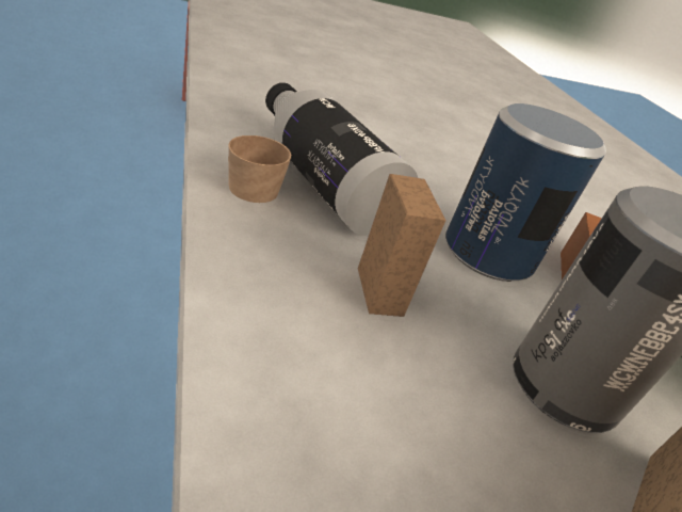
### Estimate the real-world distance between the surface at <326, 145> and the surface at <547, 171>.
15.2 cm

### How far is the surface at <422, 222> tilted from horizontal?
89 deg

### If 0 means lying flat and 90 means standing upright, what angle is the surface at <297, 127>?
64 deg

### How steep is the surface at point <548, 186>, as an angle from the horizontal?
90 deg

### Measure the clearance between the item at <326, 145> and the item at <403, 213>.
3.2 cm

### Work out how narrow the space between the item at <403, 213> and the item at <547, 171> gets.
6.2 cm

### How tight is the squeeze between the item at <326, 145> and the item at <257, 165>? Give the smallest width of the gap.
1.0 cm

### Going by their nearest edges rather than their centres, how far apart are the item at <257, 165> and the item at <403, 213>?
8.7 cm

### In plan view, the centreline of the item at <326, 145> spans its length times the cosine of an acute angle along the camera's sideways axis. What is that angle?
59 deg

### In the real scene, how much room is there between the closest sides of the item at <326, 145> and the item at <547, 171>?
3.3 cm

